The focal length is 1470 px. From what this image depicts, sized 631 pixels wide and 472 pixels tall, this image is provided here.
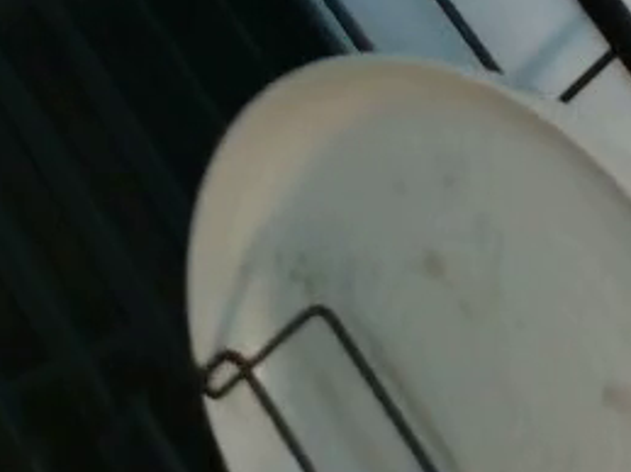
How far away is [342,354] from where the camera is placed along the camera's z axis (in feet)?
1.504

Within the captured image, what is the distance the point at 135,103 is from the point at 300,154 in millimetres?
69

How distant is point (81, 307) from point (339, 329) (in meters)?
0.080

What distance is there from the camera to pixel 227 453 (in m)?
0.448

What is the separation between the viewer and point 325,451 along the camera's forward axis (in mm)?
455

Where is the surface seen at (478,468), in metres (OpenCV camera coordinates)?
(0.049, 0.069, 0.437)

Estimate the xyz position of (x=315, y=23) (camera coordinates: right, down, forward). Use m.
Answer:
(0.000, -0.077, 0.538)

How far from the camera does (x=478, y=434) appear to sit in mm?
437

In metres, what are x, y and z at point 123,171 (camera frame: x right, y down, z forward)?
(-0.062, -0.021, 0.476)

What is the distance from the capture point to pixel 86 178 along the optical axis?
1.539ft

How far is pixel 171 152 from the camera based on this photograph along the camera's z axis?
48.6cm

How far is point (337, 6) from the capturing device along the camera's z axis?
54.1cm

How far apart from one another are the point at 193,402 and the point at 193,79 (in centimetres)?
11.7

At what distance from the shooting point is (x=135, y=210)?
47.1 centimetres

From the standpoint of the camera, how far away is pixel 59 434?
0.427 metres
